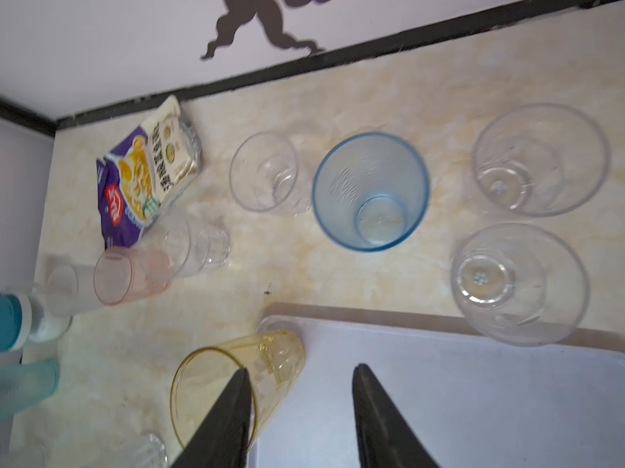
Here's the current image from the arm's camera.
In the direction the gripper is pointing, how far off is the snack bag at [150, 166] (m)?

0.371 metres

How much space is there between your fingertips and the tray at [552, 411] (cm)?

29.3 centimetres

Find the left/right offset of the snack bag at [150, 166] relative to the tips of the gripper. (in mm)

left by 238 millimetres

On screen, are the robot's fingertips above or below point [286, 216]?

below

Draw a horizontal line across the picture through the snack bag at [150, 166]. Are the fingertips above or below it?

below

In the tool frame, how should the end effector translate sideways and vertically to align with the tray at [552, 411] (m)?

right by 0.230 metres / down by 0.161 metres

